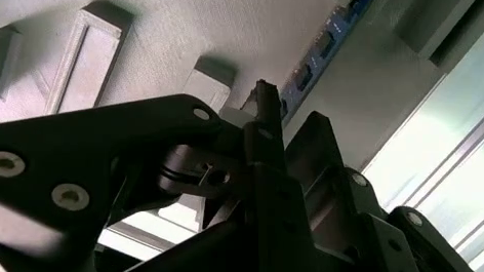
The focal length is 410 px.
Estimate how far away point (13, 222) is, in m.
0.065
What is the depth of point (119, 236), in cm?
23.1
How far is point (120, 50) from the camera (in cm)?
16.9
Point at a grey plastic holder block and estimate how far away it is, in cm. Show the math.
Position in the image: (102, 25)
Edge pixels: (64, 53), (110, 70)
Size in pixels = √((110 − 64)² + (70 − 53)²) = 49 px
Actual size ≈ 1.8 cm
Depth = focal length × actual size ÷ size in pixels = 410 × 1.8 ÷ 49 = 15.1 cm
